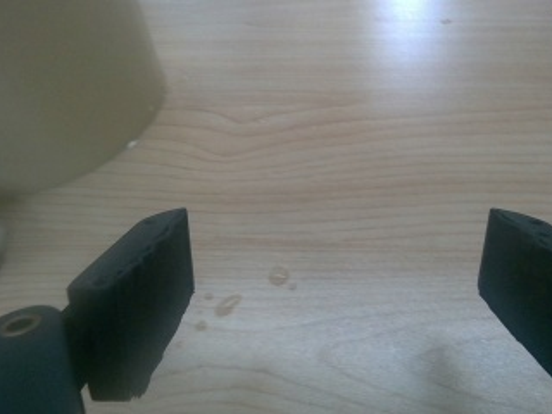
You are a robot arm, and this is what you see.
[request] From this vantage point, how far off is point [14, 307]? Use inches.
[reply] 6.8 in
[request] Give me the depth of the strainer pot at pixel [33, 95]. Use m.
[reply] 0.166 m
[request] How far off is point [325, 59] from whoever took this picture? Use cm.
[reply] 24.7 cm
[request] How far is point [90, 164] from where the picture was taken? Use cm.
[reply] 20.3 cm
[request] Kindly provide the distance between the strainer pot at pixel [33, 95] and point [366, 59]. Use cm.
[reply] 18.5 cm
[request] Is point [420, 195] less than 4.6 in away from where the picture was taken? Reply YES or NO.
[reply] NO
